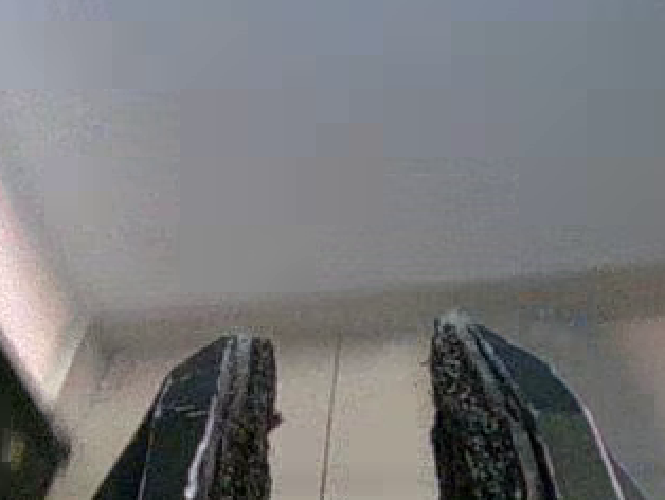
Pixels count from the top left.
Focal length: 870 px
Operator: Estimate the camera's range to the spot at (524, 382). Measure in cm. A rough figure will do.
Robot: It's 9 centimetres away.
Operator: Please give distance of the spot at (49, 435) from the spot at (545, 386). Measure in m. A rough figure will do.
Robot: The distance is about 1.09 metres.
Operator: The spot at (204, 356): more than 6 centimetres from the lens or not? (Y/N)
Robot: Y
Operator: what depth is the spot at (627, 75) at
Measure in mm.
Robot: 976 millimetres or so.
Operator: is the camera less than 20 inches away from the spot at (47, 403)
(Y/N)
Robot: N
